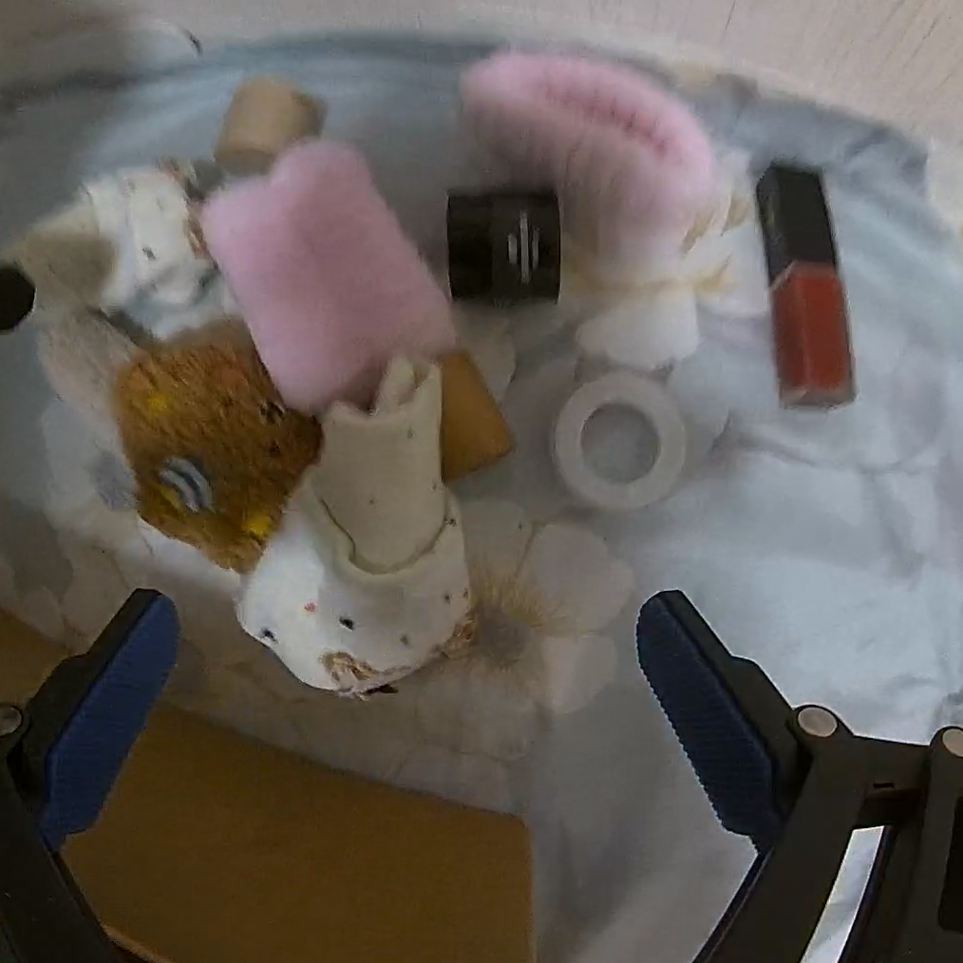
(1) With scissors working down from the picture's top, which of the black jar or the brown knitted sock at x=206, y=440 do they reach first?
1. the brown knitted sock
2. the black jar
Solution: 2.
(2) To get rid of the brown knitted sock at x=206, y=440 with a single half-width crop, which side should I cut away, right or left?
1. left
2. right
Solution: 1.
(3) Would light from a torch held at the red lip gloss have to travel right or left across the picture to reach the black jar?
1. right
2. left
Solution: 2.
(4) If image x increased to the left instead, would the x of the black jar minus the x of the brown knitted sock at x=206, y=440 be positive or negative?
1. positive
2. negative
Solution: 2.
